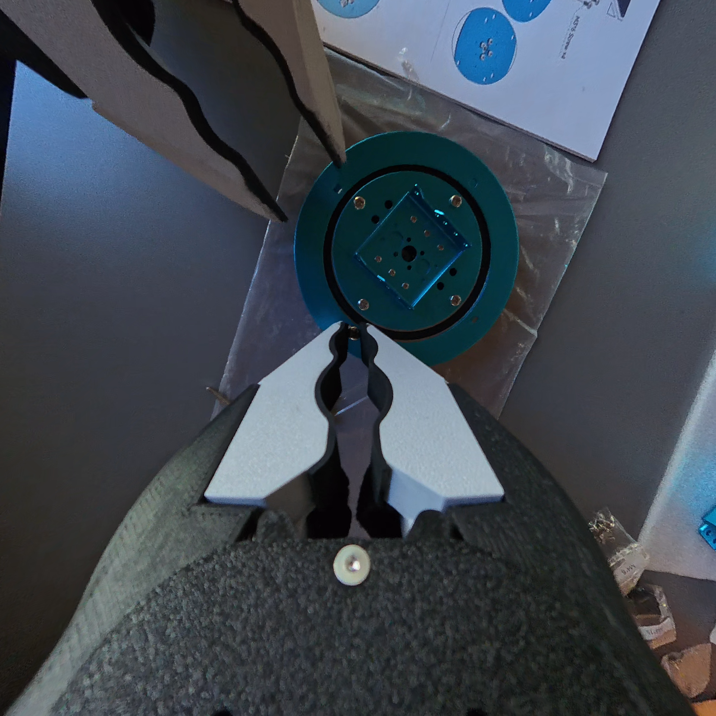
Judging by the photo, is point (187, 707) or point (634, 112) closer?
point (187, 707)

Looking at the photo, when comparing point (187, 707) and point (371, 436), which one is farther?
point (371, 436)

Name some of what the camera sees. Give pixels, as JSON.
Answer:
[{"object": "small screw", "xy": [353, 332]}]

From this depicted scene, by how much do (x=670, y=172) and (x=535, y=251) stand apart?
95 mm

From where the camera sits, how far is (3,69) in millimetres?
278

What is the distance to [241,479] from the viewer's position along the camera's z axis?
0.07 m

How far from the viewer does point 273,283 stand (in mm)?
174

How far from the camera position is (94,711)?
36 mm

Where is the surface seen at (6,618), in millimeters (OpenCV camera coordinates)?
(-223, 165, 190)

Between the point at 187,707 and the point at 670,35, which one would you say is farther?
the point at 670,35

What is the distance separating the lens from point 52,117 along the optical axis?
151 millimetres

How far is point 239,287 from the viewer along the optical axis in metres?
0.17

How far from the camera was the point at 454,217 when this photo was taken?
0.515 feet

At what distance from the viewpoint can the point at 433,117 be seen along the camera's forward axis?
0.17 metres

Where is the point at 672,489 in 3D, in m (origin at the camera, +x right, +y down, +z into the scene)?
(0.224, 0.094, 0.214)

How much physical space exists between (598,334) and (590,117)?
0.13 m

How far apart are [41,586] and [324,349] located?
25.0 cm

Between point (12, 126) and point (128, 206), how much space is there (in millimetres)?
62
